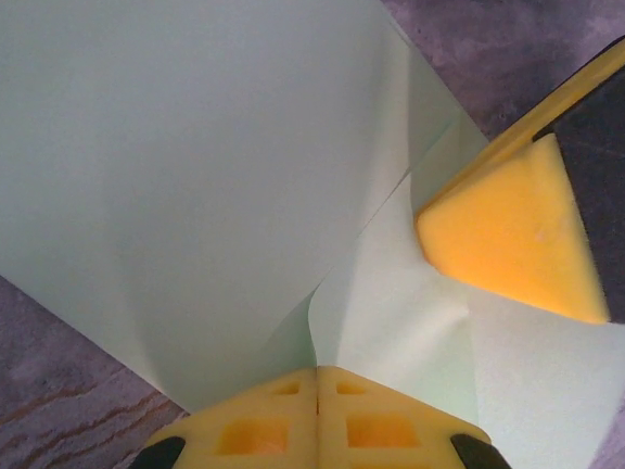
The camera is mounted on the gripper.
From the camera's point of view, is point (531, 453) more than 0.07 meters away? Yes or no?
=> yes
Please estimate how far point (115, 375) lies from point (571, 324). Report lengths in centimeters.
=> My estimate is 12.7 centimeters.
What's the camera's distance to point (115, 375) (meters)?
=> Maybe 0.079 meters.
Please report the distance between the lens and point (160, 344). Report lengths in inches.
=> 3.3 inches from the camera.
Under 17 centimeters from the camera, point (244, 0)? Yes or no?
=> yes
